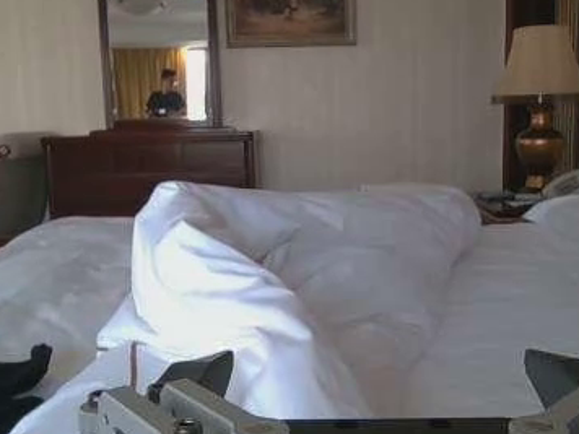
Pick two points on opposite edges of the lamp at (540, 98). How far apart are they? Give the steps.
True size ≈ 59.4 cm
Edge pixels: (520, 160), (564, 26)
Apparent size = √((564 - 520)² + (160 - 26)²) = 141 px
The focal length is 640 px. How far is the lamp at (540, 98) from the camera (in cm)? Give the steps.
Distance = focal length × true size / apparent size = 640 × 59.4 / 141 = 269.6 cm
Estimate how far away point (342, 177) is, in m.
4.101
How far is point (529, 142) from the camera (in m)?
2.798
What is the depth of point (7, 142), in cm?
324.8
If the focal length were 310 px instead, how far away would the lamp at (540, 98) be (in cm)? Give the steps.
Distance = focal length × true size / apparent size = 310 × 59.4 / 141 = 130.6 cm
